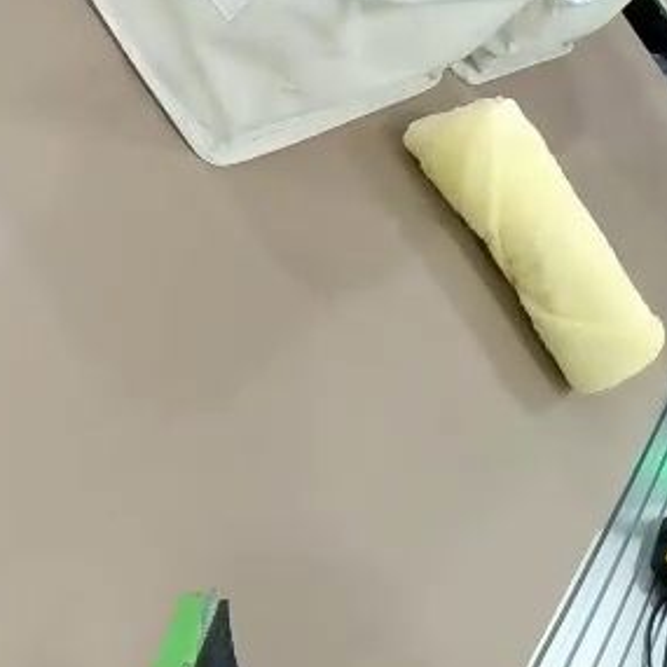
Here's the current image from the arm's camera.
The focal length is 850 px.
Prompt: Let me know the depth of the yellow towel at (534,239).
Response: 55.1cm

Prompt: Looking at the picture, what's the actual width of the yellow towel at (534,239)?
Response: 7.0cm

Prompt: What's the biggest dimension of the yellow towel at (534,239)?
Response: 21.4cm

